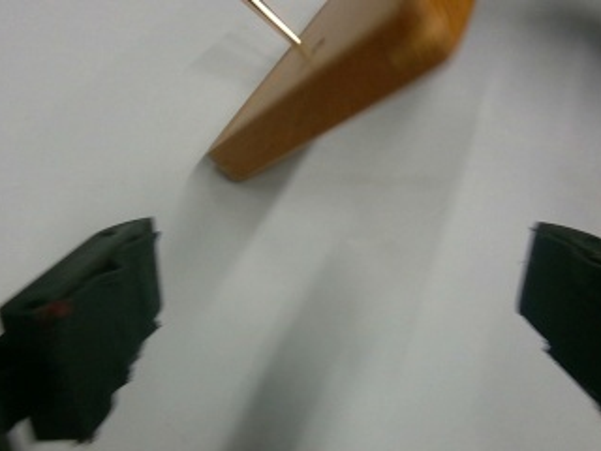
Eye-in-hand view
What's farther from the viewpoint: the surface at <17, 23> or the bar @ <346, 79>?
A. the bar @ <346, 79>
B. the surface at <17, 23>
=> B. the surface at <17, 23>
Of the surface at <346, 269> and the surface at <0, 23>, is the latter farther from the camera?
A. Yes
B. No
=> A. Yes
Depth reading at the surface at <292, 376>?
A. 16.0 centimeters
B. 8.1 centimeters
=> A. 16.0 centimeters
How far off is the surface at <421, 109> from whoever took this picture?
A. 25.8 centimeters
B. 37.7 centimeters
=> A. 25.8 centimeters
